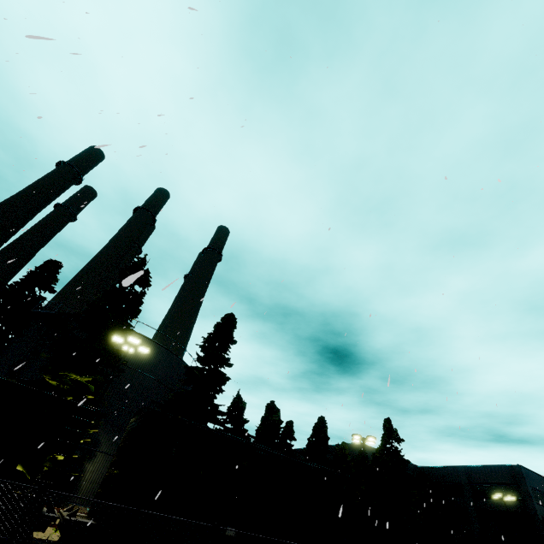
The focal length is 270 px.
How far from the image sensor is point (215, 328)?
26336 mm

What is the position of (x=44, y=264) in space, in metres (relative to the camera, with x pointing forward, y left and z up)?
(27.67, 23.12, 0.68)

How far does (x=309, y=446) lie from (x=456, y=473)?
2942 cm

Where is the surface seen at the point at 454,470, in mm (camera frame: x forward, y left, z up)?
(47136, -31215, -34204)

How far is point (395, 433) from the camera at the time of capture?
3266 cm

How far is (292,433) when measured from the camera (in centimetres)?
5161

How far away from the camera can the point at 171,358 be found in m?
27.8

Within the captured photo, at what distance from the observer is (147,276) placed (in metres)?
25.0

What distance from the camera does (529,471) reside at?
42049 mm

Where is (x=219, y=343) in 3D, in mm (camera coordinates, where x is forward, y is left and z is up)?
(26558, 5165, -6993)

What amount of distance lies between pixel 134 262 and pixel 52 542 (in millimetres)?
18331

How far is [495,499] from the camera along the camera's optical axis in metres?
41.3

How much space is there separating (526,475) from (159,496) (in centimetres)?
5698

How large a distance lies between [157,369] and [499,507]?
53.2 metres

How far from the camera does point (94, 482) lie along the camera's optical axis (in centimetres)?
1974

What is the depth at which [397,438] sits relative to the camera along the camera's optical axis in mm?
32566

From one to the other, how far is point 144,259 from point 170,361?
34.5 feet

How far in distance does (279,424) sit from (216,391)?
76.8 ft
